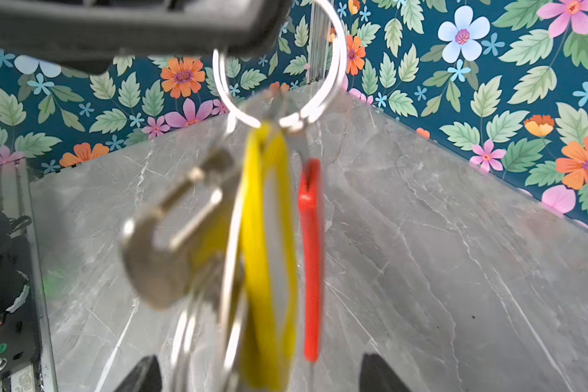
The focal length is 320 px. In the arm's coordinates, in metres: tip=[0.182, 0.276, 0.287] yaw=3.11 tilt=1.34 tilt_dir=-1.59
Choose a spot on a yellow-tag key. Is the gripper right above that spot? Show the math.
Yellow-tag key: at (267, 258)
Where the gripper would land: (256, 370)
Offset right in the picture ≈ 0.004 m
Offset up in the picture ≈ -0.002 m
Picture right, in the arm's axes = (cos(yaw), sin(yaw)) = (cos(3.11), sin(3.11)) = (-1.000, 0.032)
Picture up, in the arm's axes = (-sin(yaw), cos(yaw)) = (-0.032, -1.000)
Move = offset right × picture right + offset up × picture up = 0.004 × (-1.000, 0.032) + (-0.002) × (-0.032, -1.000) = (-0.004, 0.002) m
Target = tip + move = (0.182, 0.276) + (-0.004, 0.002) = (0.178, 0.278) m
Length of the move = √((-0.004)² + 0.002²) = 0.004 m
Lined up (within 0.02 m)? 0.004 < 0.02, so yes
